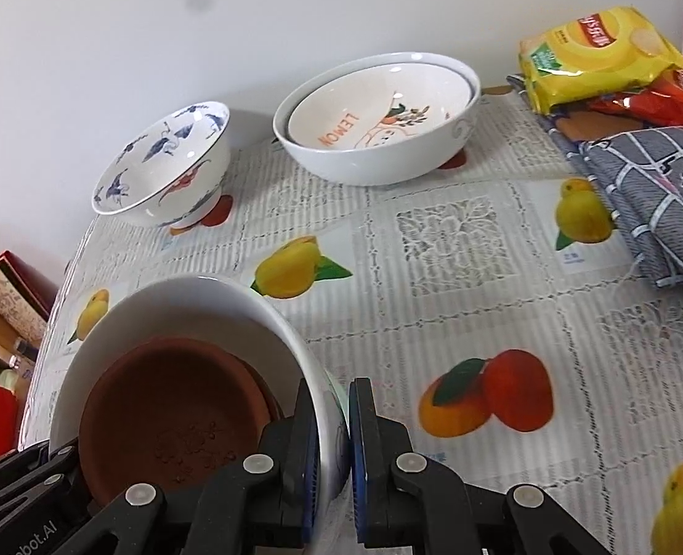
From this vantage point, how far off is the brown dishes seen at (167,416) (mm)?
119

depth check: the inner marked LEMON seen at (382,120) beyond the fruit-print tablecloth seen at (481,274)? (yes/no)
yes

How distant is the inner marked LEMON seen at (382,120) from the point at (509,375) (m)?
0.294

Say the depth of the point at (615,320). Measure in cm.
20.7

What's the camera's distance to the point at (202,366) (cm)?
12.0

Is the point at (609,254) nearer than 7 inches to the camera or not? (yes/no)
no

